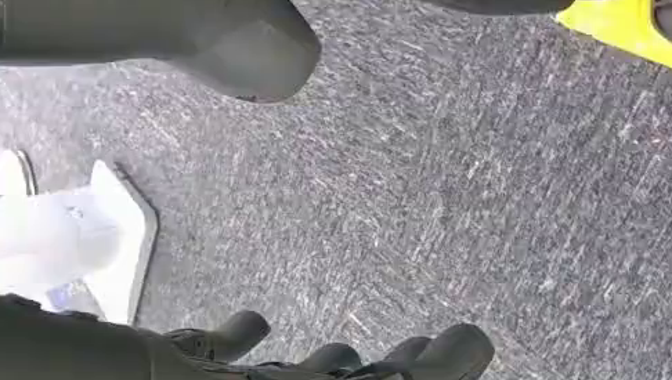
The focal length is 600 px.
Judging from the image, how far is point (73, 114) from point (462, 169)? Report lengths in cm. About 133.7 centimeters.
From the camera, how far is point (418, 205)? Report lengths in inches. About 32.8 inches.
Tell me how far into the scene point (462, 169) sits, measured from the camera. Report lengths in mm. About 779 millimeters.
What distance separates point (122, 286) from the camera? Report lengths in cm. About 143.1 centimeters.
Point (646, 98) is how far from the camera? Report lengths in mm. About 619 millimeters.
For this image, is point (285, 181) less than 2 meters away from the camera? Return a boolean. True
